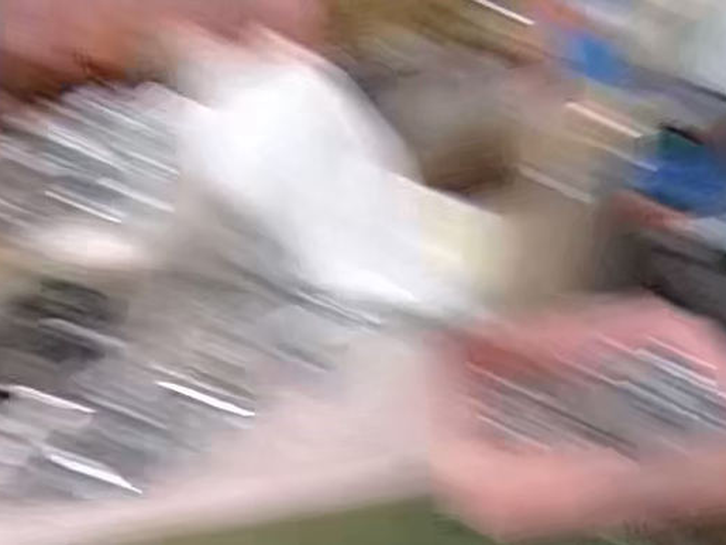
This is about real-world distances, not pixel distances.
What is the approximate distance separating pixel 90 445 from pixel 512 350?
291 millimetres

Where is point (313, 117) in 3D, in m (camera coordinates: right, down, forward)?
(-0.037, -0.115, 0.622)

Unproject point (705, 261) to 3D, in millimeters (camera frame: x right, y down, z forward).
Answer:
(226, -7, 565)

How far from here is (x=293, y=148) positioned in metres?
0.631

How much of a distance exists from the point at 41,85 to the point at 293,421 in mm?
807

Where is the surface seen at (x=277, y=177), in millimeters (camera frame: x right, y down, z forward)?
(-66, -73, 639)

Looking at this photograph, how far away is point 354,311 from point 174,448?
178 mm

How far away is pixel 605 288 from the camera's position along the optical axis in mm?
576

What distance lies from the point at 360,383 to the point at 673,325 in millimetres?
208

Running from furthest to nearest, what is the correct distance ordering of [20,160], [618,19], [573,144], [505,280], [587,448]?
[20,160]
[618,19]
[505,280]
[573,144]
[587,448]

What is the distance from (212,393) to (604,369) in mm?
266

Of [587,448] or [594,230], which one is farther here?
[594,230]

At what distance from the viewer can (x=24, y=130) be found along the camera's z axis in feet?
3.030

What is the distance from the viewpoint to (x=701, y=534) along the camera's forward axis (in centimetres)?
43.6

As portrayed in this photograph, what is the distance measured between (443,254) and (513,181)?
0.076 meters

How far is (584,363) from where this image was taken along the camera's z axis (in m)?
0.555

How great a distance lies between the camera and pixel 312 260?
25.89 inches

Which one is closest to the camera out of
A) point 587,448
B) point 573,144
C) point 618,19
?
point 587,448

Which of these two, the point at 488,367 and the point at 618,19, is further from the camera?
the point at 618,19

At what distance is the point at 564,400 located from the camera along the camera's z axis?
1.755ft

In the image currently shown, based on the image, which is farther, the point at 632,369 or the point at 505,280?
the point at 505,280

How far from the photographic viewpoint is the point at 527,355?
0.568 meters

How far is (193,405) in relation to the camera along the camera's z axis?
57.9 centimetres
